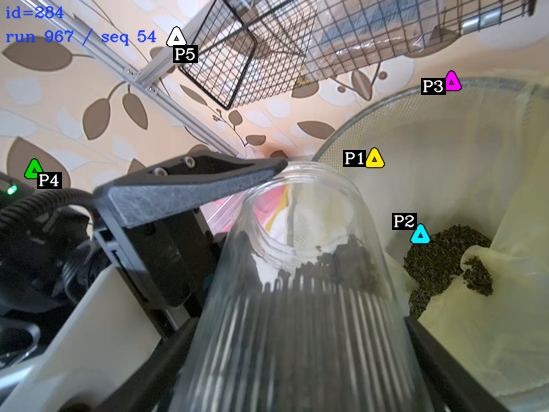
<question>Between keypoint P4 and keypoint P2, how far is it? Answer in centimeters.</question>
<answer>The estimated distance from keypoint P4 to keypoint P2 is 87.9 centimeters.</answer>
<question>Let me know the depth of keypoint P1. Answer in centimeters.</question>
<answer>Keypoint P1 appears at a camera distance of 30.5 centimeters.</answer>
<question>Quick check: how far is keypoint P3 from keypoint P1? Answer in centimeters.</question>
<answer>The distance separating keypoint P3 and keypoint P1 is roughly 11.7 centimeters.</answer>
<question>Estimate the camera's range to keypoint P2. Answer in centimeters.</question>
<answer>Relative to the camera, keypoint P2 sits at a depth of 39.4 centimeters.</answer>
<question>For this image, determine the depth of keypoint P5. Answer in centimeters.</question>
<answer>The depth of keypoint P5 is 52.4 centimeters.</answer>
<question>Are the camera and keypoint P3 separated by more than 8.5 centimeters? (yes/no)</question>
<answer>yes</answer>
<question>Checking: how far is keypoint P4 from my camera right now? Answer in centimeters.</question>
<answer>From the viewpoint of this photo, keypoint P4 is 61.8 centimeters away.</answer>
